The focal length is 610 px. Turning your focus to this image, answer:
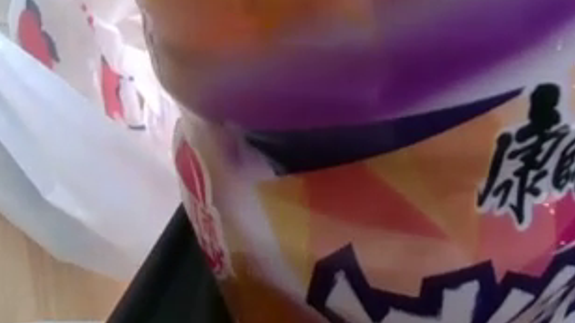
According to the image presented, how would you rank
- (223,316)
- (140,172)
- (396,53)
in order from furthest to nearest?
(140,172) > (223,316) > (396,53)

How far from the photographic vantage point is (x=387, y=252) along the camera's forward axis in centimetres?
6.8

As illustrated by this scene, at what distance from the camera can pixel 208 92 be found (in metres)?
0.067

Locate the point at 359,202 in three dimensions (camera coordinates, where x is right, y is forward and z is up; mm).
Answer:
(8, 66, -5)

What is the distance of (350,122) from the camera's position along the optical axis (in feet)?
0.203

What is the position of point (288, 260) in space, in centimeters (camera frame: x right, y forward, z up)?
(0.0, 7.2, -1.2)

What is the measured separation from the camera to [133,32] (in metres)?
0.418

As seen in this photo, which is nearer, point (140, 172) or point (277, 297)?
point (277, 297)

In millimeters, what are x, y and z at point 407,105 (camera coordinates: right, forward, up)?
(12, 60, 5)

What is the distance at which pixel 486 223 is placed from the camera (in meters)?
0.065

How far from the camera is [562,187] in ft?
0.214

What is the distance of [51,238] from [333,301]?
0.540 ft

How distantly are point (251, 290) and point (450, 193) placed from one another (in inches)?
1.18

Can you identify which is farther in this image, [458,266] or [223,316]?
[223,316]

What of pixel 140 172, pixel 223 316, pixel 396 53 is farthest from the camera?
pixel 140 172

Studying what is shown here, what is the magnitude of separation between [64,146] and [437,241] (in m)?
0.148

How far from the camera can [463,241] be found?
0.066 m

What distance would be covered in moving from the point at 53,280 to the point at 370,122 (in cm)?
20.1

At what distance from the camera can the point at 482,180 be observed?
6.3cm

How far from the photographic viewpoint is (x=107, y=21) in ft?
1.327

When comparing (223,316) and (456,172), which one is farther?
(223,316)
